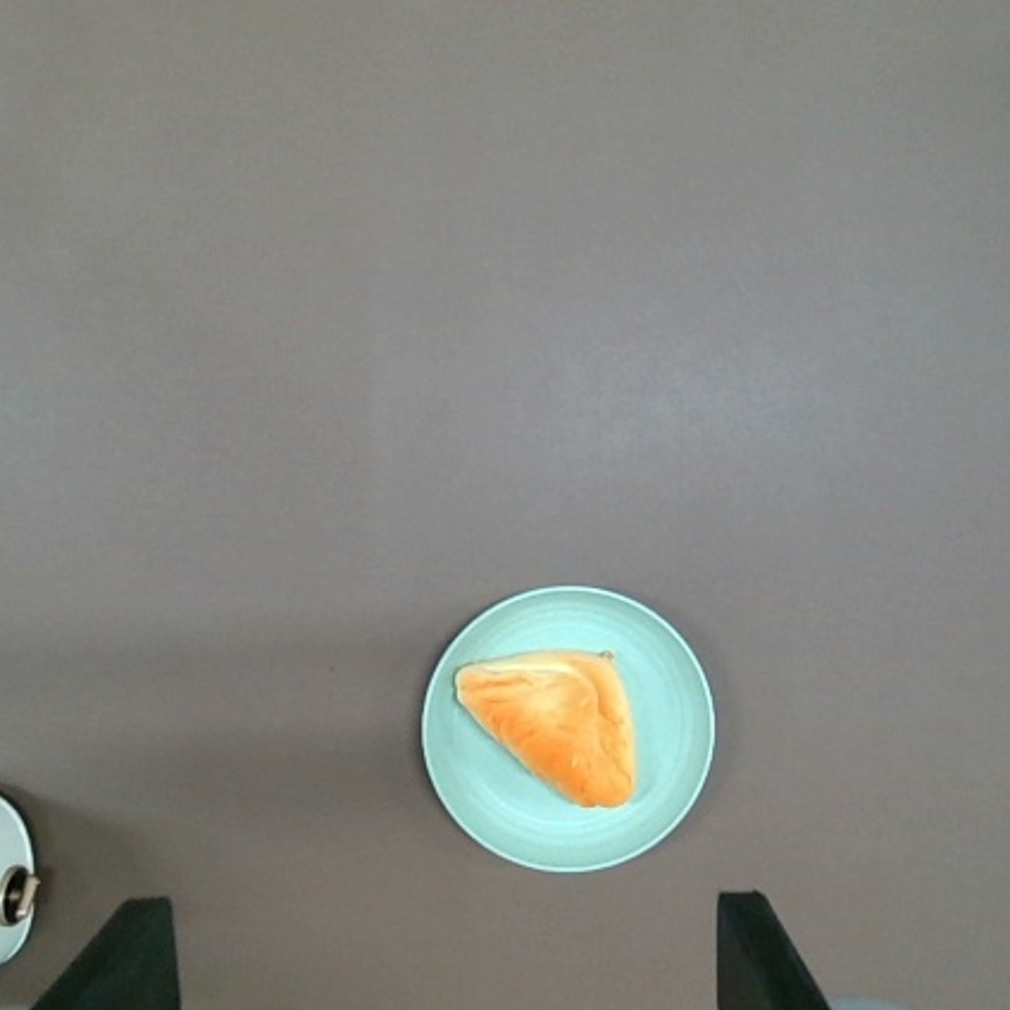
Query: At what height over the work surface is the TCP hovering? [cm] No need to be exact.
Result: 49 cm.
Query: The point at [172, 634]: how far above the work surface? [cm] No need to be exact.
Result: 0 cm.
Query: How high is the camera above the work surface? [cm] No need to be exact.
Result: 64 cm.
